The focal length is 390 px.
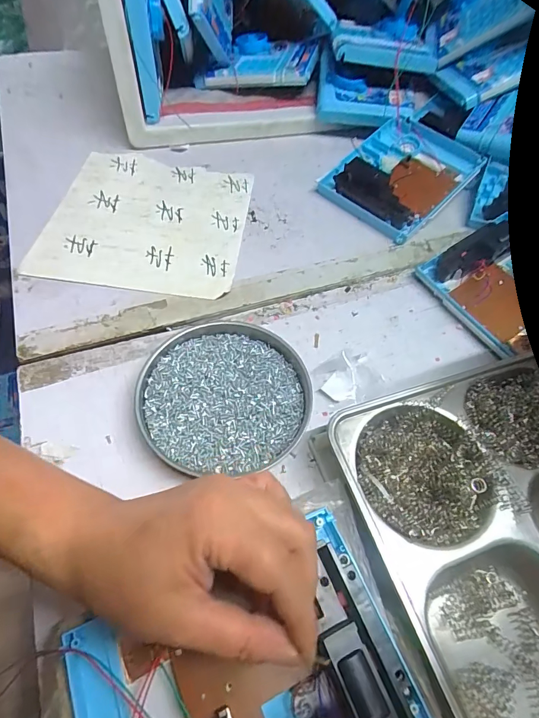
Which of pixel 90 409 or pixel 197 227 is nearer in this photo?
pixel 90 409

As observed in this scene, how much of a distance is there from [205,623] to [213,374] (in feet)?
0.643

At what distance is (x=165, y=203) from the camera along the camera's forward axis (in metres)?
0.455

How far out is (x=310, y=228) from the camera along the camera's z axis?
0.454 meters

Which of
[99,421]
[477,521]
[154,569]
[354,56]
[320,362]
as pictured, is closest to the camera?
[154,569]

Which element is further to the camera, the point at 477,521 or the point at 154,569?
the point at 477,521

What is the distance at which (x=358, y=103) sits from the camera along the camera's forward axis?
0.542 m

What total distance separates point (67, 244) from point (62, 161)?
0.530 feet

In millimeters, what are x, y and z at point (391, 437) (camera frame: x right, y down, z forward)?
(91, 58, 291)

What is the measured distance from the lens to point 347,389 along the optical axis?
13.77 inches

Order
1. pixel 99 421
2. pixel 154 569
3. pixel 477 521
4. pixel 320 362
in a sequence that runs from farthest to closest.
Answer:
pixel 320 362, pixel 99 421, pixel 477 521, pixel 154 569

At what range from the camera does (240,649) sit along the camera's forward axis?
17.3 cm

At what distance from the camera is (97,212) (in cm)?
44.2

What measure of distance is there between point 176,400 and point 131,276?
150mm

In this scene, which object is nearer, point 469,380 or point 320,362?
point 469,380

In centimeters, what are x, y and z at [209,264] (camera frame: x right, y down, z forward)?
(-6.3, -9.8, 40.9)

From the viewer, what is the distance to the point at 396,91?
53.0cm

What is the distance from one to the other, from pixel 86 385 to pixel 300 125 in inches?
18.32

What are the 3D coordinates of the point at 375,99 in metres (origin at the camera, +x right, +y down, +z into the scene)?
(0.145, -0.356, 0.537)

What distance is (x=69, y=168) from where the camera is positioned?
48.6cm

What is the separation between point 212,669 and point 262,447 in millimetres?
140

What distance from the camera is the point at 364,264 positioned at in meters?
0.427

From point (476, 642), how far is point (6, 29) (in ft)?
6.991
